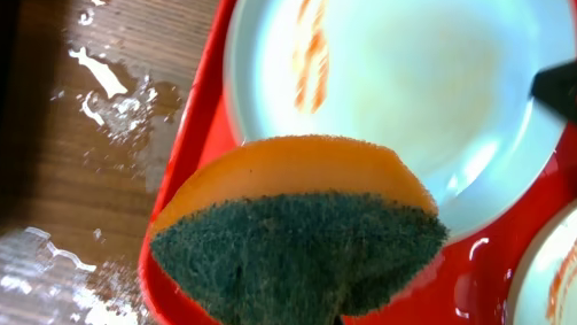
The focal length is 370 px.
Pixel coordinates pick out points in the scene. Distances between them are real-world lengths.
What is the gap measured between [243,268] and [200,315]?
0.172 metres

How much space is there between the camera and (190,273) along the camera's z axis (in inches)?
2.86

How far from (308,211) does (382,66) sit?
16.7cm

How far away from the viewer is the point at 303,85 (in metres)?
0.210

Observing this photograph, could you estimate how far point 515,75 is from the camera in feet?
0.706

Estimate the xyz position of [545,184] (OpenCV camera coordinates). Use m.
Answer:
(0.164, 0.014, 0.233)

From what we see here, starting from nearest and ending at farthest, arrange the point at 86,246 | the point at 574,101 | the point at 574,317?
1. the point at 574,101
2. the point at 86,246
3. the point at 574,317

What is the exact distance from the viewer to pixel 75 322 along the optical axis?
21.7cm

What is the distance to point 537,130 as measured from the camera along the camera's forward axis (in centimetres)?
21.9

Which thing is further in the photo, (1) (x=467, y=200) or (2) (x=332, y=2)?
(1) (x=467, y=200)

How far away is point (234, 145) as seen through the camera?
0.215 meters

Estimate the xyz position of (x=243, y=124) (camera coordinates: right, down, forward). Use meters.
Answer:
(-0.024, -0.021, 0.206)

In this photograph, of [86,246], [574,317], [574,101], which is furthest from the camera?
[574,317]

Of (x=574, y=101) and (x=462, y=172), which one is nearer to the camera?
(x=574, y=101)

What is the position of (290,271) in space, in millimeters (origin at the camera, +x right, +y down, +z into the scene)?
(0, 19, 66)

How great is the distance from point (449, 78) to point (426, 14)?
0.038 meters

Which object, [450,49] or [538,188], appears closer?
[450,49]

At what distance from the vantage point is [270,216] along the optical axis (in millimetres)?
65

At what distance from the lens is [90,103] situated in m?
0.209

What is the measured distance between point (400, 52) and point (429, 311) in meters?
0.162

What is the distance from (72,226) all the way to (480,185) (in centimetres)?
24.2

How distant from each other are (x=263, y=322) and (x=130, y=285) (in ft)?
0.590

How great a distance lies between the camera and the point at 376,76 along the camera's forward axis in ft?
0.695
